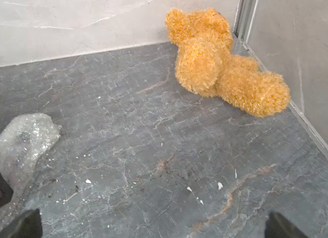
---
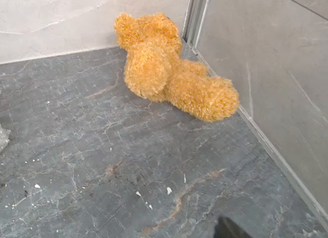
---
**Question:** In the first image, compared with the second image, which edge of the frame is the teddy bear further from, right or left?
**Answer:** left

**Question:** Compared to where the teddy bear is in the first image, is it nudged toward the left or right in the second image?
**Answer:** left

